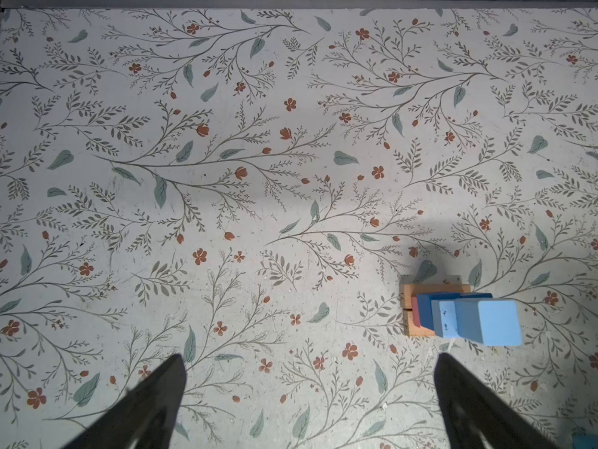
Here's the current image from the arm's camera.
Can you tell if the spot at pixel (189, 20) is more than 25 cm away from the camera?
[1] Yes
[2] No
1
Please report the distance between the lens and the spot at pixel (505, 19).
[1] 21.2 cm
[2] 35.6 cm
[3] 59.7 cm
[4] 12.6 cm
2
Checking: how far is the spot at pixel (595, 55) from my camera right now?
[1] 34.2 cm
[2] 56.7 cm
1
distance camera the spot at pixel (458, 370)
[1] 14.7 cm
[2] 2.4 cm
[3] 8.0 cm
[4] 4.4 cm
3
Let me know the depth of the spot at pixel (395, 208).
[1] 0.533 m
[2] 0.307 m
2
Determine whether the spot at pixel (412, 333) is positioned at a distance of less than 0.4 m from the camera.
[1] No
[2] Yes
2
